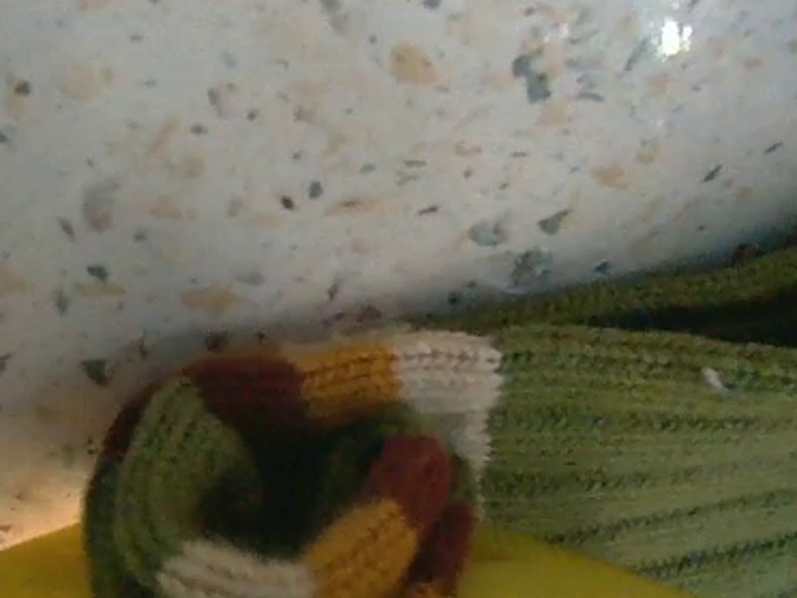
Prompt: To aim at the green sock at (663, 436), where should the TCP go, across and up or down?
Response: right 39 millimeters and up 16 millimeters

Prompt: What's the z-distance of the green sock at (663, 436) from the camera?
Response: 86 millimeters

